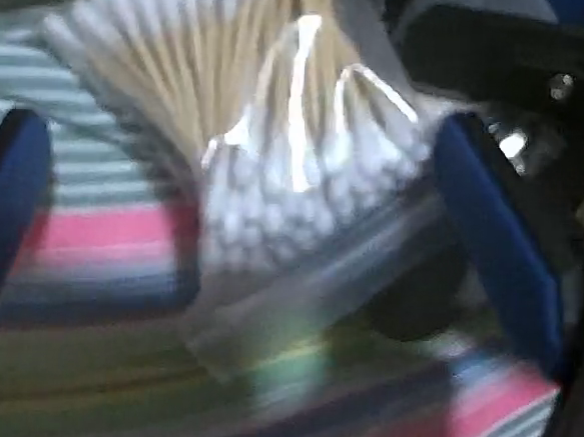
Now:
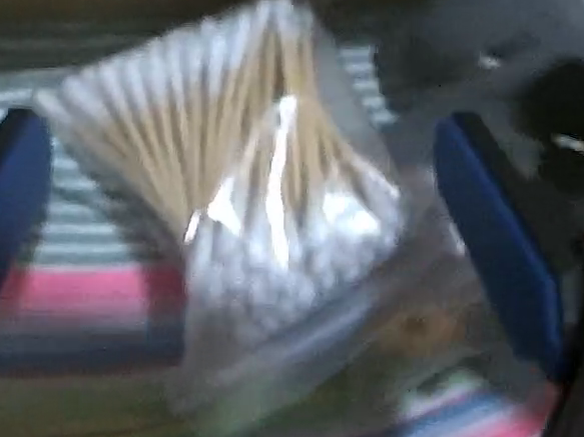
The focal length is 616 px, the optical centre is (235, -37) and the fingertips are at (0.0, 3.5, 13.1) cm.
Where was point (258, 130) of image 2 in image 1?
[274, 53]
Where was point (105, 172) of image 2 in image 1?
[121, 103]
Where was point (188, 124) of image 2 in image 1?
[203, 47]
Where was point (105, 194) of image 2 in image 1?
[121, 127]
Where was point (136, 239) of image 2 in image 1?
[153, 175]
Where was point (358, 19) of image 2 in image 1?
out of view
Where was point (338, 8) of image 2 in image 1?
out of view
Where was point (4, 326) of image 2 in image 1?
[20, 274]
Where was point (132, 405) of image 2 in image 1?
[151, 353]
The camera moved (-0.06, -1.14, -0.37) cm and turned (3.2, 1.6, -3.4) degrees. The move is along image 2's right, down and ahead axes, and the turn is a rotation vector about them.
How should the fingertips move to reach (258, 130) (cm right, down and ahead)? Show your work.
Match in image 1: (274, 53)
Lens distortion: too large to triangulate
Depth by eye ≈ 12.3 cm
Right of the camera = (x − centre x) × depth ÷ focal length = (258 − 235) × 12.3 ÷ 616 = 0.5 cm
Down from the camera = (y − centre y) × depth ÷ focal length = (130 − (-37)) × 12.3 ÷ 616 = 3.3 cm
Offset = (right, down, depth) − fingertips = (0.5, 3.3, 12.3) − (0.0, 3.5, 13.1) = (0.5, -0.2, -0.8) cm
Would closing now pinch that exact spot? yes
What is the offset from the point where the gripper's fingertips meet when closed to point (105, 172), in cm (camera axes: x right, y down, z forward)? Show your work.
Match in image 1: (121, 103)
Lens distortion: too large to triangulate
Depth by eye ≈ 13.5 cm
Right of the camera ≈ -3.0 cm
Down from the camera ≈ 4.9 cm
Offset = (right, down, depth) − fingertips = (-3.0, 4.9, 13.5) − (0.0, 3.5, 13.1) = (-3.0, 1.4, 0.4) cm
Would closing now pinch that exact spot? maybe
